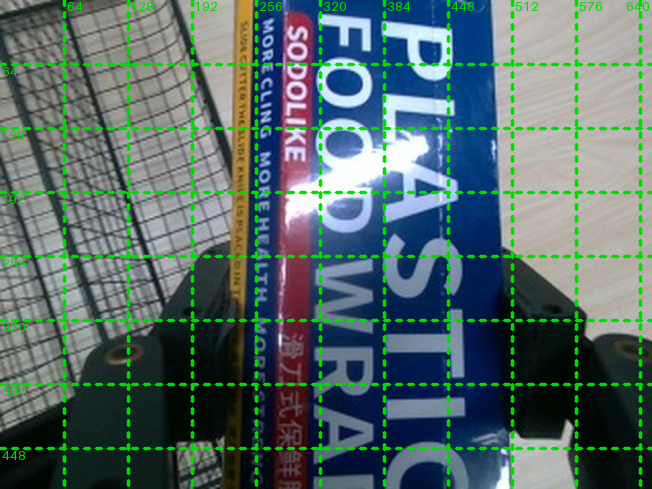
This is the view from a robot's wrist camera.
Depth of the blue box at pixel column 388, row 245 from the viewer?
8.3cm
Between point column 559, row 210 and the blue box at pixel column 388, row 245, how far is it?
32.8cm
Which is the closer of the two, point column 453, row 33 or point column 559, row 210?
point column 453, row 33
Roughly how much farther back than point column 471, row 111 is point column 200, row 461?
21.5cm
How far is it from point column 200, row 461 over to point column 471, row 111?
30.3cm
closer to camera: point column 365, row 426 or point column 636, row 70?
point column 365, row 426
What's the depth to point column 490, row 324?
8.3cm
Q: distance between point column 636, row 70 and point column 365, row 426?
43.4cm
